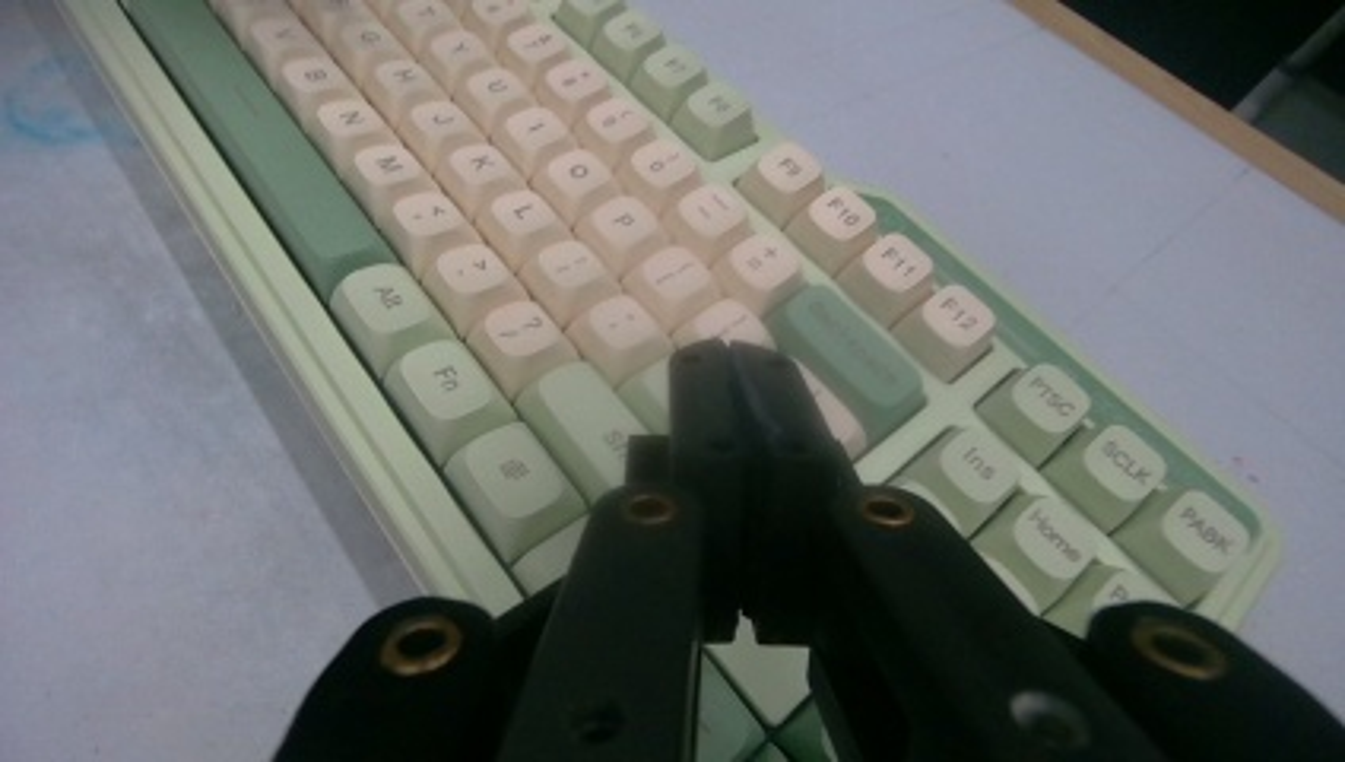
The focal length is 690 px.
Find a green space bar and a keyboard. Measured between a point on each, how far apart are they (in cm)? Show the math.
Green space bar: at (328, 236), depth ≈ 14.7 cm
Keyboard: at (505, 207), depth ≈ 16.0 cm
Offset across the image ≈ 3.6 cm
Depth offset = 16.0 − 14.7 = 1.3 cm
Straight-line distance = √(offset across the image² + depth offset²) = √(3.6² + 1.3²) = 3.8 cm
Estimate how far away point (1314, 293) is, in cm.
26.8
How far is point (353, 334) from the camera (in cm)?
14.1
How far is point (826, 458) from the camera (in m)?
0.079
